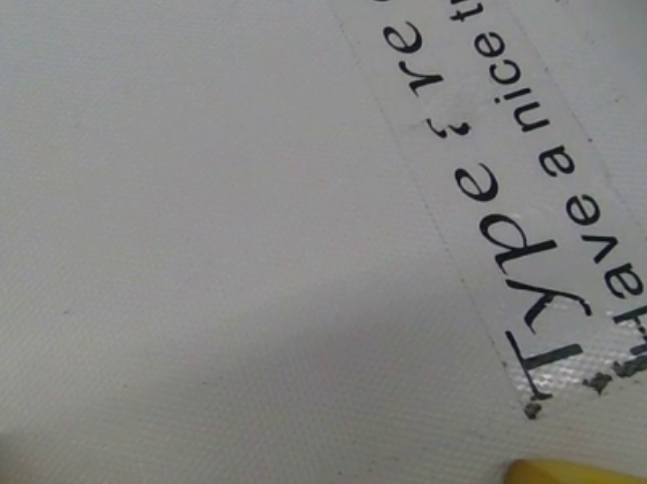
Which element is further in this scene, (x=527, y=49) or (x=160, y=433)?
(x=527, y=49)

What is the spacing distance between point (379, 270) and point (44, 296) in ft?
0.19

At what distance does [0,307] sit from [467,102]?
9.6cm

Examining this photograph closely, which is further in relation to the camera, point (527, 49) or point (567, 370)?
point (527, 49)

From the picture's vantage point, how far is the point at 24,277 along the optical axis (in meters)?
0.10

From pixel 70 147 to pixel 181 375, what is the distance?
0.05 metres

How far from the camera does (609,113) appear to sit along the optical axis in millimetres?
135

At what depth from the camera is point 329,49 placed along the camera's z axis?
130 millimetres

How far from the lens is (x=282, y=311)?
0.11 meters

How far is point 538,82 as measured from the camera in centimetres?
13.5

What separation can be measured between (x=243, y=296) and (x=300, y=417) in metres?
0.02

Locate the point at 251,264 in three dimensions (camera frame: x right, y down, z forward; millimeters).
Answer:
(-13, 4, 111)

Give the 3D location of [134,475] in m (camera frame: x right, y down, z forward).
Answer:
(-0.030, 0.037, 0.097)

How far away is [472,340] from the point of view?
0.11m

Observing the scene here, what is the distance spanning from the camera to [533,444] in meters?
0.11

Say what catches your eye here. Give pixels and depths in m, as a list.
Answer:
- white shell [140, 179]: 0.114 m

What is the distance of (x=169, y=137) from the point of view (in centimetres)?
11.8

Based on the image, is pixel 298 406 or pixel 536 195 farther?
pixel 536 195
